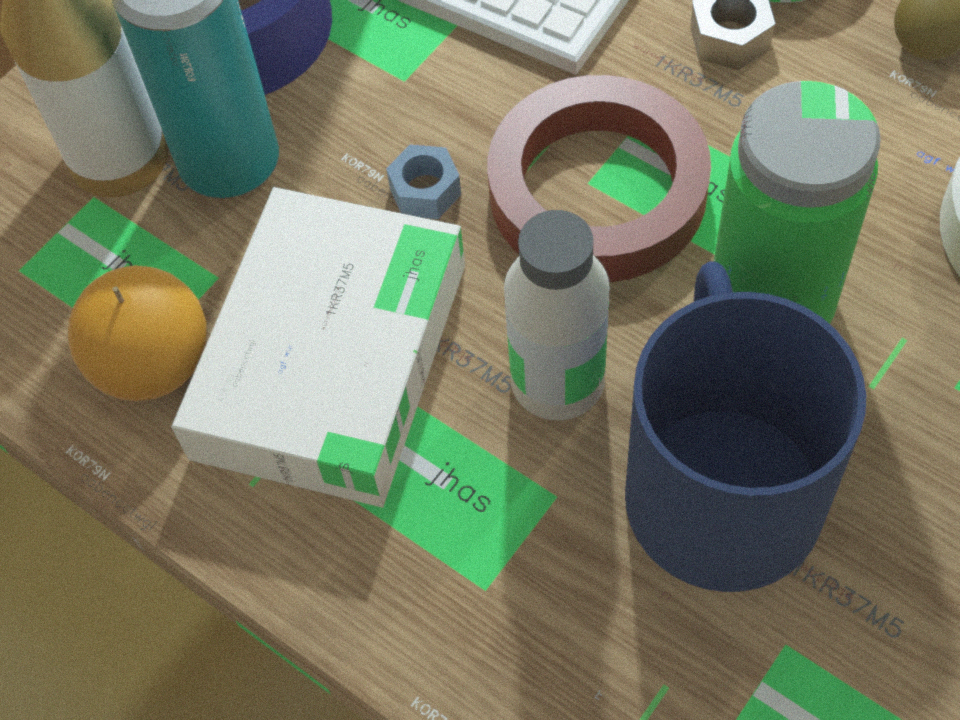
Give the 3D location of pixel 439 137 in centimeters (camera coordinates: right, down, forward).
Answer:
(-2.1, -11.5, 75.9)

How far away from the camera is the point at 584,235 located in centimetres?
58.6

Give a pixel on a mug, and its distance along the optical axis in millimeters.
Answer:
(740,427), 665 millimeters

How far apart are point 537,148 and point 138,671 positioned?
802mm

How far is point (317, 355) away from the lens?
658mm

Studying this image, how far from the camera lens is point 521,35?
30.38 inches

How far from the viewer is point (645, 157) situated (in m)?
0.75

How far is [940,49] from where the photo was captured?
2.439 feet

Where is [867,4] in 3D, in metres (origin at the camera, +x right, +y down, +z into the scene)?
(0.208, -0.191, 0.787)

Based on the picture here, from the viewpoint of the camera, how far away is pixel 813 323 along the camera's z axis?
57.8cm

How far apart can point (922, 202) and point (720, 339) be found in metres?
0.18

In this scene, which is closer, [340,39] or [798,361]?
[798,361]

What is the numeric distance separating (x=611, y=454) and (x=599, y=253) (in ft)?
0.32

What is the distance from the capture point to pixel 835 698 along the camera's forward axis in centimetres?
60.7

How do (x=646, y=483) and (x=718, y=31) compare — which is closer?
(x=646, y=483)

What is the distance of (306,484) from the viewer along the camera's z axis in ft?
2.17

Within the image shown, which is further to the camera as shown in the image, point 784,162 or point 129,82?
point 129,82

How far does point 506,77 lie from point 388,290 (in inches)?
6.53
